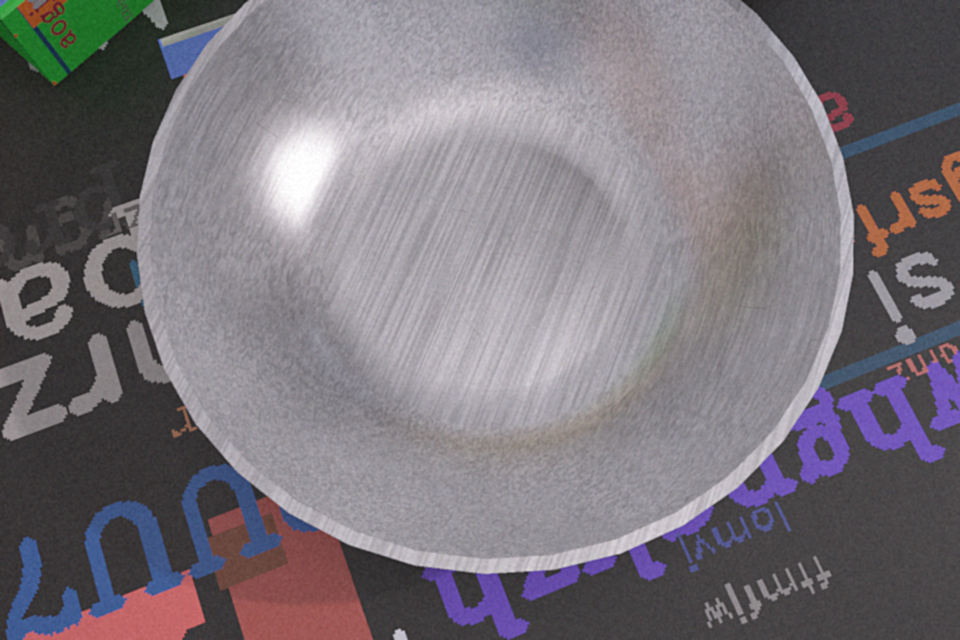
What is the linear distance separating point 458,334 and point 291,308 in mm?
45

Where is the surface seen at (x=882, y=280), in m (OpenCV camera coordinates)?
(0.112, -0.011, 0.269)

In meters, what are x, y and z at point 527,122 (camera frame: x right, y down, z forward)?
(0.014, -0.057, 0.279)

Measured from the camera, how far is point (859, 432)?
256 millimetres

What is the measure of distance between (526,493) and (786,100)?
11.9 cm

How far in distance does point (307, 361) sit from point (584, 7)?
0.405 feet

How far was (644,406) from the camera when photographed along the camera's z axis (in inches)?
9.73

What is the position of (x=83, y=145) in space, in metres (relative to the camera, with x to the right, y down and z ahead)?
(-0.116, -0.051, 0.283)

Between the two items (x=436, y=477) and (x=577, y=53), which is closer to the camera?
(x=436, y=477)

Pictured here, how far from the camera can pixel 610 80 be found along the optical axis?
0.273 meters

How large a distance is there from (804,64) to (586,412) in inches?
5.04

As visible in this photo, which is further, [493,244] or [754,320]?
[493,244]

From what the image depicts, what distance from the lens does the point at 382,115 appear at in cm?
27.6

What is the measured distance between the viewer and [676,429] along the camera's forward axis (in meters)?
0.237

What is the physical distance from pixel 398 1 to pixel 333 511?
14.1 cm

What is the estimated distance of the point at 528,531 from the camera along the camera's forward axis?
0.220 m

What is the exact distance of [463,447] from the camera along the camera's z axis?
0.247m

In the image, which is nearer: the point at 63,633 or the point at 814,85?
the point at 63,633

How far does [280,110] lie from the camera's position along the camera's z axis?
26.3cm

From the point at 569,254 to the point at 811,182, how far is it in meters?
0.066

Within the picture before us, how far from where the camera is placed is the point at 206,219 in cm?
24.7
